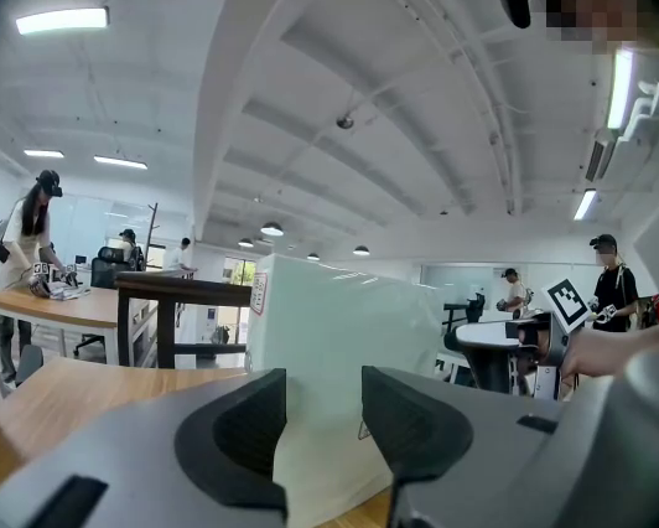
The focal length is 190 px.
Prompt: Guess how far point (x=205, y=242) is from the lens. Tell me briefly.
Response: Roughly 20.9 feet from the viewpoint.

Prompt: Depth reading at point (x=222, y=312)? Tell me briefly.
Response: 23.7 feet from the camera.

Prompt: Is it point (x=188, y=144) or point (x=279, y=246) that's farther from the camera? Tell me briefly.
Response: I'd go with point (x=279, y=246).

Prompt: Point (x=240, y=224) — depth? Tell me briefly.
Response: It's roughly 22.8 feet from the lens.

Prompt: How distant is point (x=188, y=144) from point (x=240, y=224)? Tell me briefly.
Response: Approximately 13.3 feet.

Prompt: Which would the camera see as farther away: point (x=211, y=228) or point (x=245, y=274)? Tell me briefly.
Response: Point (x=245, y=274) is farther.

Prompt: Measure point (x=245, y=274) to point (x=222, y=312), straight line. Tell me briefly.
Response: Somewhere around 6.6 feet.

